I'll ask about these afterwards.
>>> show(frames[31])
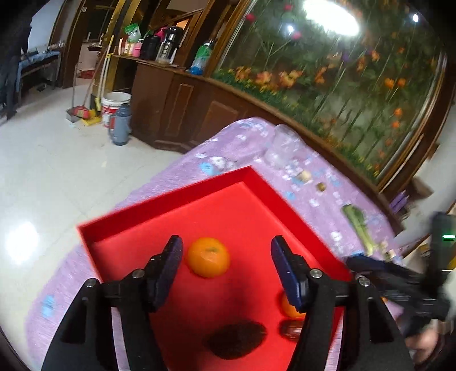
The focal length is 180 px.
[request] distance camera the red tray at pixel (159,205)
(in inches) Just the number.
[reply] 6
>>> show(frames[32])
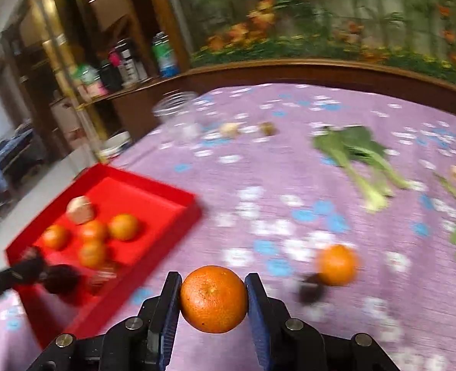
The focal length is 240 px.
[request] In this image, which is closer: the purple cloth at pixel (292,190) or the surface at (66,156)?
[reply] purple cloth at pixel (292,190)
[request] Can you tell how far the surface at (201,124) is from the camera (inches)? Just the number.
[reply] 20
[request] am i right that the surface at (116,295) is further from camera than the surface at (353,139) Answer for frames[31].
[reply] nope
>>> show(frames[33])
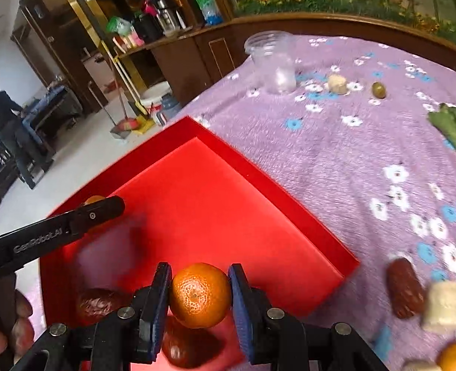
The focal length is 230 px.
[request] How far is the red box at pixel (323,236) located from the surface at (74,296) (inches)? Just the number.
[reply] 9
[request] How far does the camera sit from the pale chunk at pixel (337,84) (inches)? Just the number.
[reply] 11
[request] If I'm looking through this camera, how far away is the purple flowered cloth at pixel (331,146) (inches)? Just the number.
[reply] 9
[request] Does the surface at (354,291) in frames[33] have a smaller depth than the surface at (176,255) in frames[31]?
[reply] nope
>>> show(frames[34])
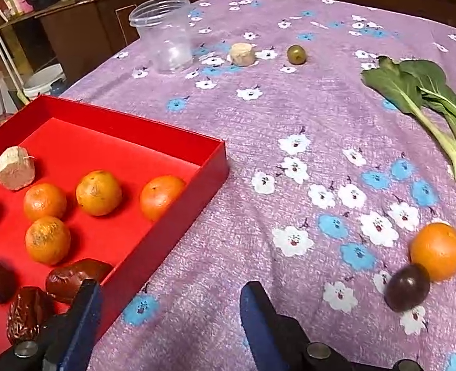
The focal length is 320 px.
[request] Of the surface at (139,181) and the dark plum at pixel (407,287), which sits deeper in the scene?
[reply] surface at (139,181)
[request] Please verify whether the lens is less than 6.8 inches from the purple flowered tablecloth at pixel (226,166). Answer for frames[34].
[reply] nope
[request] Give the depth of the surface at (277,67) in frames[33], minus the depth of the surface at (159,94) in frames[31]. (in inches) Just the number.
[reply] -34
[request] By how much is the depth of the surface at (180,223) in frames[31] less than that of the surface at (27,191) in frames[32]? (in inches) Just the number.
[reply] 91
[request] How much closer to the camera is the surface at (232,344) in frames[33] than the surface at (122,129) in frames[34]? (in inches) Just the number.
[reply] 6
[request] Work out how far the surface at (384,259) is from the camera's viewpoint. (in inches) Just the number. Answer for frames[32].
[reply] 7
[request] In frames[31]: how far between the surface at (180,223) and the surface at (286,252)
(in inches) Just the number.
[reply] 5
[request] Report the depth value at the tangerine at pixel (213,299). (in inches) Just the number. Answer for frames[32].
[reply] 4
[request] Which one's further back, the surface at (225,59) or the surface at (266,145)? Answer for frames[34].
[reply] surface at (225,59)
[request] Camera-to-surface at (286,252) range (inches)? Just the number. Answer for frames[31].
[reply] 4
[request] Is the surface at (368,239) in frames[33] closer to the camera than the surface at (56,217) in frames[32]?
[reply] yep
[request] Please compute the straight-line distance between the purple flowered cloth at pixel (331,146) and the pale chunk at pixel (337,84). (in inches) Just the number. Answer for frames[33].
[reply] 5
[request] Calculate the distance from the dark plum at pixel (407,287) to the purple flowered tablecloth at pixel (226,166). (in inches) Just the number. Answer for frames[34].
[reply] 6
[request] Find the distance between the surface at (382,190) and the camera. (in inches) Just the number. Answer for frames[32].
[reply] 9
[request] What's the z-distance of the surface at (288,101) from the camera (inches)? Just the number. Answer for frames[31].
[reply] 46
